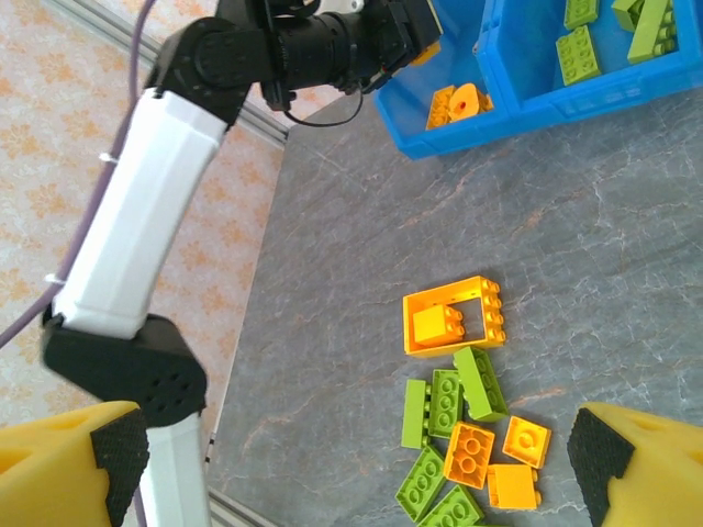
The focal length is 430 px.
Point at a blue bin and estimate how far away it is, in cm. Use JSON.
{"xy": [513, 68], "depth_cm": 40.7}
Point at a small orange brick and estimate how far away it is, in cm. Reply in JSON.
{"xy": [525, 444], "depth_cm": 35.5}
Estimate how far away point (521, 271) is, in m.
0.42
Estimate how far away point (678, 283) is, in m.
0.32
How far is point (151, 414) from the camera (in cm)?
32.5
